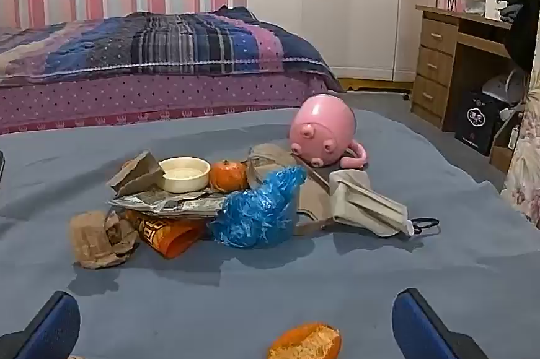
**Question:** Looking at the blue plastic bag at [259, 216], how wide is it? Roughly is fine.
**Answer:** roughly 5 centimetres

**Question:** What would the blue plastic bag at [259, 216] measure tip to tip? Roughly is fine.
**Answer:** close to 8 centimetres

